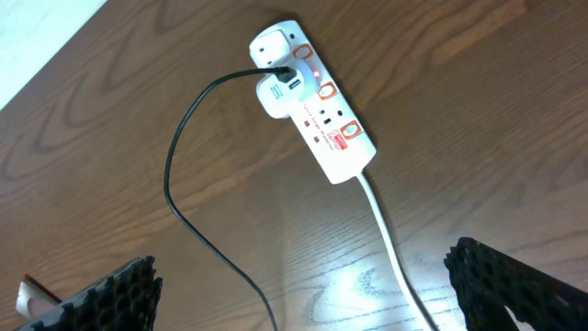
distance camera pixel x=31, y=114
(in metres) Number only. 0.528
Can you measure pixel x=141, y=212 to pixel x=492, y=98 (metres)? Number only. 0.513
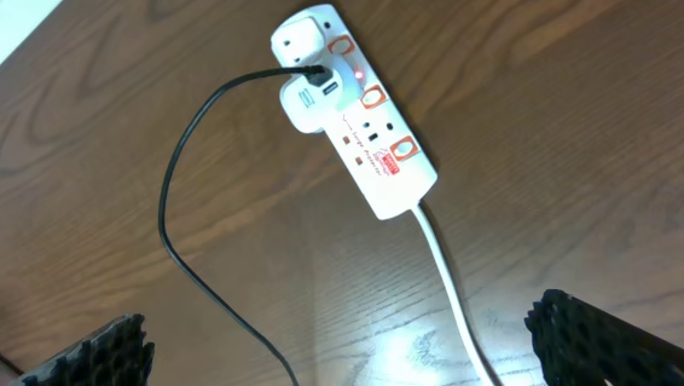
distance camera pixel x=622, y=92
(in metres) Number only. 0.328
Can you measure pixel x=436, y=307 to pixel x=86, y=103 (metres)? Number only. 0.466
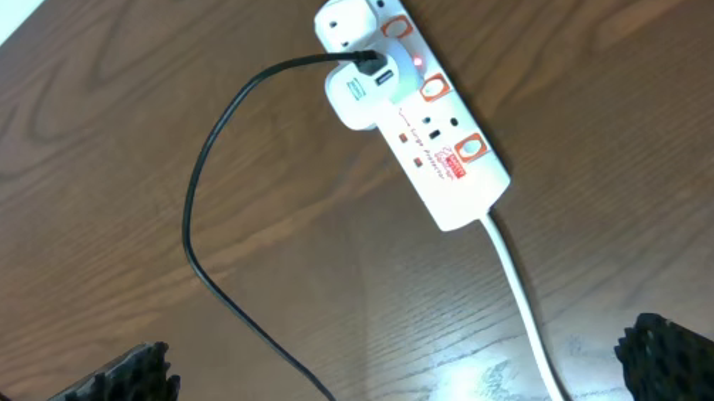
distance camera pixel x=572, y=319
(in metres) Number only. 0.354
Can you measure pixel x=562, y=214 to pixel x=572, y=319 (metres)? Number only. 0.084
